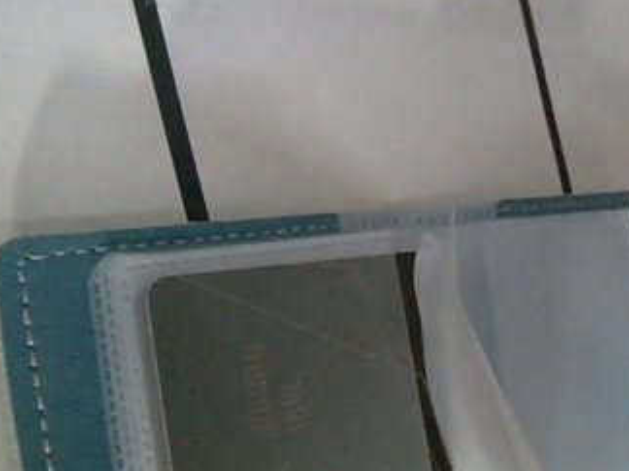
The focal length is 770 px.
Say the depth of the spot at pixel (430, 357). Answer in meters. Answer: 0.146 meters, roughly.
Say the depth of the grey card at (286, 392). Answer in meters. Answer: 0.125 meters, roughly.
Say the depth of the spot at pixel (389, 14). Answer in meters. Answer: 0.162 meters, roughly.
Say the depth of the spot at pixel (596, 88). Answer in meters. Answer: 0.201 meters, roughly.
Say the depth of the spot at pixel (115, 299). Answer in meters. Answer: 0.114 meters, roughly.
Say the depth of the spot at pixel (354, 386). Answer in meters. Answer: 0.133 meters, roughly.
